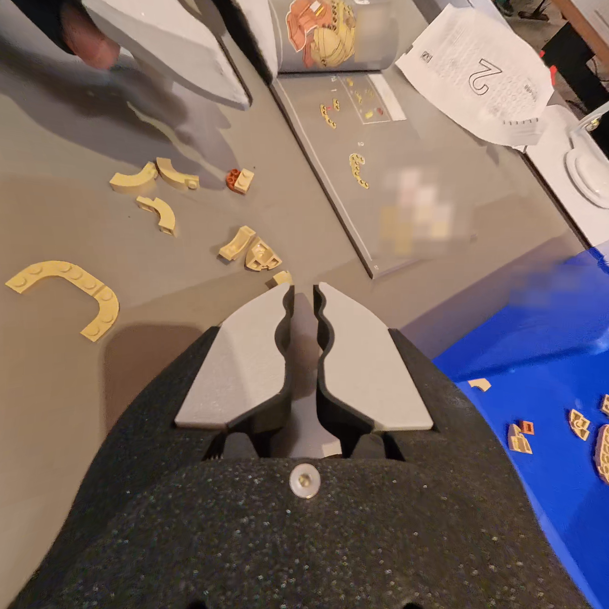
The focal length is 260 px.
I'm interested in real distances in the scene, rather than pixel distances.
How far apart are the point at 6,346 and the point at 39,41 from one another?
0.194m

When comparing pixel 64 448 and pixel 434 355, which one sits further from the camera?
pixel 434 355

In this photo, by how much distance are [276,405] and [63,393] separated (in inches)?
4.45

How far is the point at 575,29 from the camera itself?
40.37 inches

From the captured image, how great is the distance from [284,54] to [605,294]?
24.8 centimetres

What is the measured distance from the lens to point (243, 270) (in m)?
0.159

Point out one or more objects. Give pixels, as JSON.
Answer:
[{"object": "tan brick", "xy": [283, 278]}]

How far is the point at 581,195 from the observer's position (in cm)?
30.0

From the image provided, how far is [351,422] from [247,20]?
144mm

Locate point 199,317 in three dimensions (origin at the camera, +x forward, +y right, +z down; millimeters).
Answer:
(143, -59, 7)

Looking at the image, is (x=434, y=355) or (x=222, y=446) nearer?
(x=222, y=446)

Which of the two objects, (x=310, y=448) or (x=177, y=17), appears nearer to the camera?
(x=177, y=17)

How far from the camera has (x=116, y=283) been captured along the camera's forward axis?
13.6cm

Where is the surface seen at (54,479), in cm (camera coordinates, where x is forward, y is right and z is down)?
(10.8, -10.5, 7.4)

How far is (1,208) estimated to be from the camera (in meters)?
0.130

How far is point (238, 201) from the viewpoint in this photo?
171 mm

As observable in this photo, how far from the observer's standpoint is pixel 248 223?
16.9 cm

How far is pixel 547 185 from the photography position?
0.961 ft
